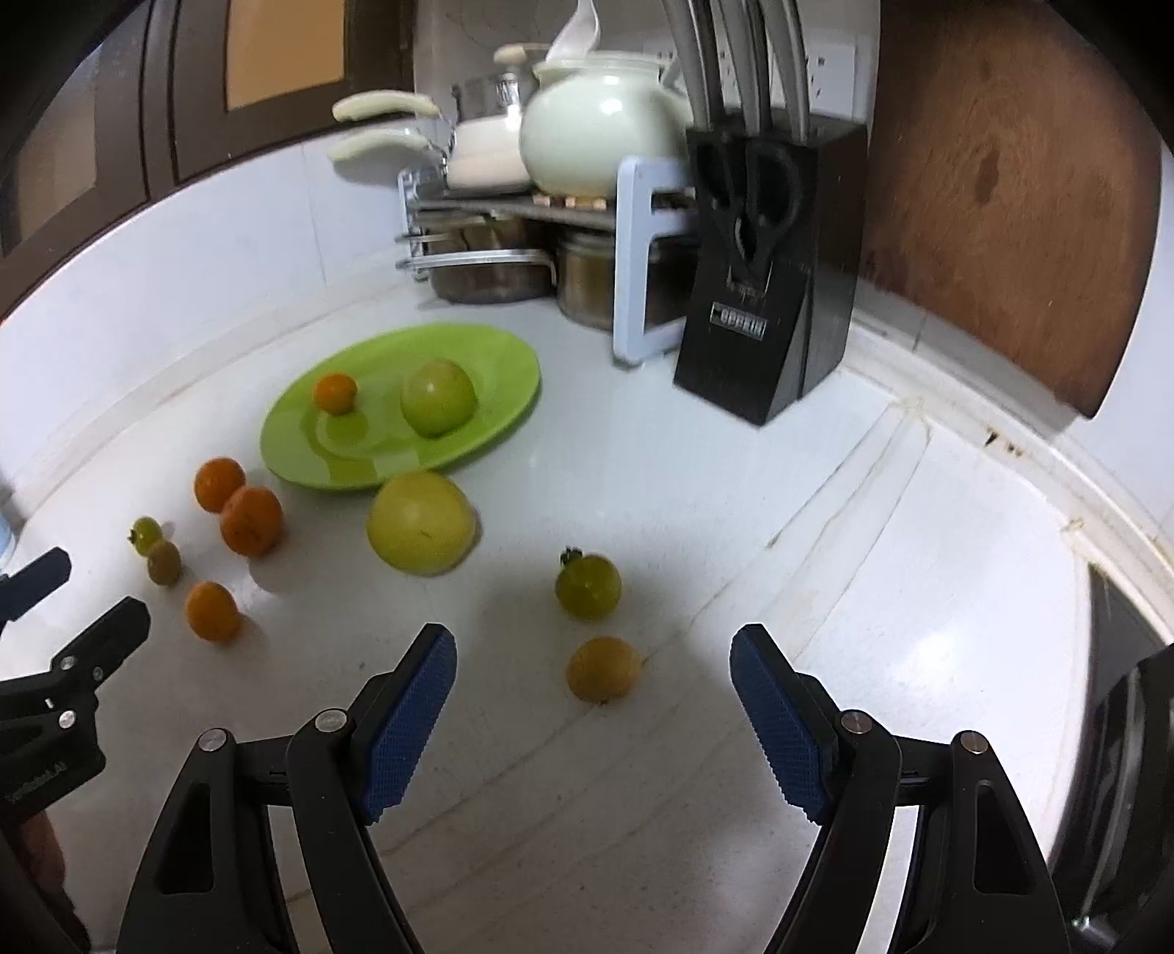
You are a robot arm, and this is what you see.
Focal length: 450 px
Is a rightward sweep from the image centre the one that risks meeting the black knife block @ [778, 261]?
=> Yes.
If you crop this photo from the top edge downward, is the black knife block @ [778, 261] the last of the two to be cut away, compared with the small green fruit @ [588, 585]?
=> No.
